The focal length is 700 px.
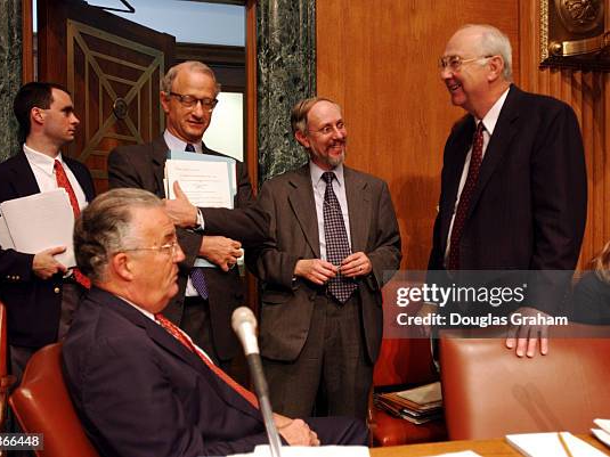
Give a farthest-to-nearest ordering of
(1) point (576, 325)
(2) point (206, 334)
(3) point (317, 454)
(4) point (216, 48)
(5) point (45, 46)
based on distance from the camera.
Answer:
(4) point (216, 48), (5) point (45, 46), (2) point (206, 334), (1) point (576, 325), (3) point (317, 454)

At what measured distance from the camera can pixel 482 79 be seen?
252cm

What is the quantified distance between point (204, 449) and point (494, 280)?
4.14 feet

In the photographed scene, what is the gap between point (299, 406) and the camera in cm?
290

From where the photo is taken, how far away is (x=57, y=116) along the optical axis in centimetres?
320

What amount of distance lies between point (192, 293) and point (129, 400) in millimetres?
1192

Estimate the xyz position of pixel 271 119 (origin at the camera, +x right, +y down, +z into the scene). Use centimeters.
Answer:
(-18, -58, 375)

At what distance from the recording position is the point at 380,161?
157 inches

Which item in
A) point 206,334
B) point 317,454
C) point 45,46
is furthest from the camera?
point 45,46

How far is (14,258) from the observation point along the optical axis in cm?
286

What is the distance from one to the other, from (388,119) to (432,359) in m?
1.67

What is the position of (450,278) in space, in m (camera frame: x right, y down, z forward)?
(0.53, 0.18, 2.56)

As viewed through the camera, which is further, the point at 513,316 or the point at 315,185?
the point at 315,185

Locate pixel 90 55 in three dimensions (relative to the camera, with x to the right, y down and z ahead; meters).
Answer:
(-1.21, -0.98, 4.01)

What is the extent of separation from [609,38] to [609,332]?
2.36 metres

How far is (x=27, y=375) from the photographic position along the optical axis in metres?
1.55

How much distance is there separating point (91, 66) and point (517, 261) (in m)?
2.76

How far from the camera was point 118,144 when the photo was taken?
4213mm

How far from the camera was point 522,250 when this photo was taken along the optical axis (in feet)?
7.79

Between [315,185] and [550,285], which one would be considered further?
[315,185]

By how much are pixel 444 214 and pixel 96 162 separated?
229 cm

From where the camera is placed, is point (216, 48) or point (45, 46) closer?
point (45, 46)

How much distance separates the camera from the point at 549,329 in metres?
2.04
